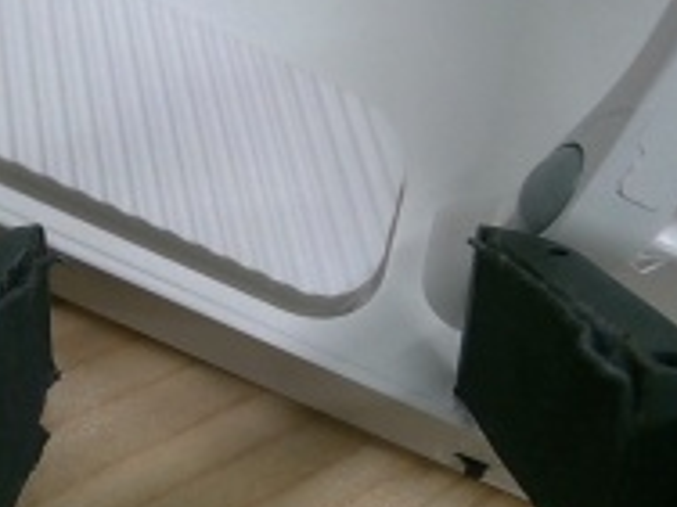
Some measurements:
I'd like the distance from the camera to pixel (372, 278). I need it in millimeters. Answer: 115 mm
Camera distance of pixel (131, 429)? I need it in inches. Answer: 4.3 in
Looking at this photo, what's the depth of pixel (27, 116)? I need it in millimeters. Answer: 101 mm
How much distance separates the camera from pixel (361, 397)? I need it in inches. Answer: 4.5 in
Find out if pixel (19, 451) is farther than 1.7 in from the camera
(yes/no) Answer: Yes
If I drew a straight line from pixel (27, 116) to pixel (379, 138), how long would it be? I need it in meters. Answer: 0.050 m
